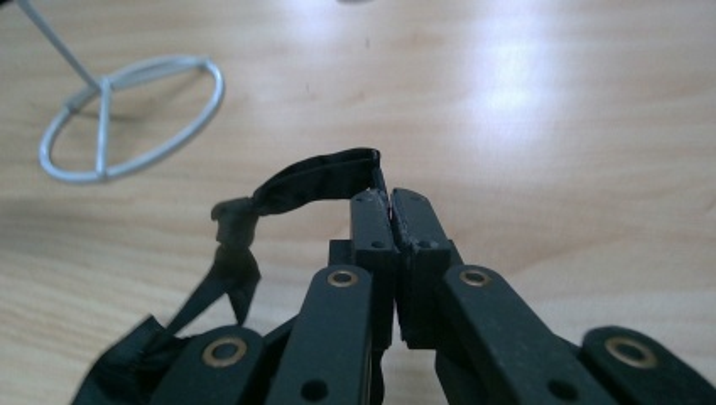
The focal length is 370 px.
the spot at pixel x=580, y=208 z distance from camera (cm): 16
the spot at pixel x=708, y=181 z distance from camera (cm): 15
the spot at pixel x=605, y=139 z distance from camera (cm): 18
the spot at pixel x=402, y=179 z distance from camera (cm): 19
